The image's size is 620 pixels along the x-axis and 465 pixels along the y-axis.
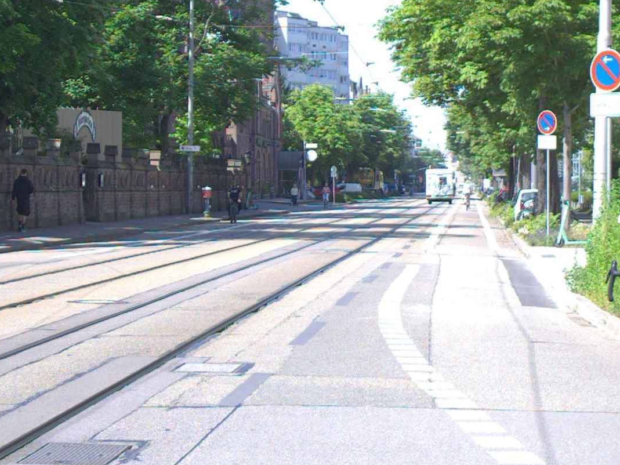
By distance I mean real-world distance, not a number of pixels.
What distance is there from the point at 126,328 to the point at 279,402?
22.9 ft

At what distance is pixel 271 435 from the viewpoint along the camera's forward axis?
1183 cm

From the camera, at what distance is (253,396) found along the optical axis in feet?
45.6

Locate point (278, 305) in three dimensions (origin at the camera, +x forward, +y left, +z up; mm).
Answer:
(24432, 387, -890)

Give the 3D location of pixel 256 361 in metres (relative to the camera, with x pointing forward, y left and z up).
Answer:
(16.88, 0.45, -1.09)

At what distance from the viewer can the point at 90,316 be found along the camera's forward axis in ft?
72.6

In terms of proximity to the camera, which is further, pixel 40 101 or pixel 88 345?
pixel 40 101

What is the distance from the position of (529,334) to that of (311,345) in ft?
10.1

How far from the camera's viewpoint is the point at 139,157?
78.7 meters

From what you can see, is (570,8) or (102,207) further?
(102,207)

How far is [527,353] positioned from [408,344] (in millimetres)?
1264

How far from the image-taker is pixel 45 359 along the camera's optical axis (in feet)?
55.3

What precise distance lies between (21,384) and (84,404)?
1181 mm

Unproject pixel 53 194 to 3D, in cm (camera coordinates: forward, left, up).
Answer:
(6268, 811, 119)

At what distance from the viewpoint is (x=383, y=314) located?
22.6 meters

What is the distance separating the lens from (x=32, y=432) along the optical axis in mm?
12156

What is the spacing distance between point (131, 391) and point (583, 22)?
37.8m

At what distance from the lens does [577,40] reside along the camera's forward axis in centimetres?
4948

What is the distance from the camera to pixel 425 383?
598 inches

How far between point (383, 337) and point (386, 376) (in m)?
3.68

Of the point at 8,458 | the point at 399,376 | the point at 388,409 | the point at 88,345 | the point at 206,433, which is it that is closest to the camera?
the point at 8,458

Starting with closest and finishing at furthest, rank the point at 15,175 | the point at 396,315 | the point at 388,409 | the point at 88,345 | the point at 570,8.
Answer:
the point at 388,409, the point at 88,345, the point at 396,315, the point at 570,8, the point at 15,175

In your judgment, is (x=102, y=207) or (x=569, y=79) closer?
(x=569, y=79)
